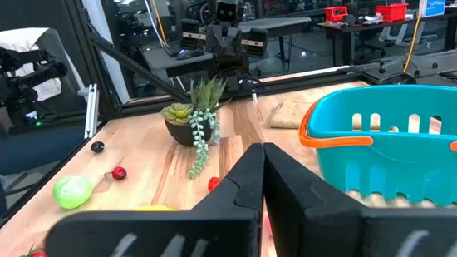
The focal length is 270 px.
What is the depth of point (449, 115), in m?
0.370
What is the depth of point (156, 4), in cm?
350.1
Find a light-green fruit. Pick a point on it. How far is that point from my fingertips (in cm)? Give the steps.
Where the fingertips would meet: at (265, 153), depth ≈ 10.9 cm
Light-green fruit: at (72, 187), depth ≈ 38.7 cm
Ahead = object depth − fingertip depth = 38.7 − 10.9 = 27.8 cm
Right of the fingertips ≈ -25.3 cm
Down from the fingertips ≈ 9.7 cm
Straight-line distance = √(ahead² + right² + down²) = √(27.8² + (-25.3)² + 9.7²) = 38.8 cm
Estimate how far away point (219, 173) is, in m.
0.430
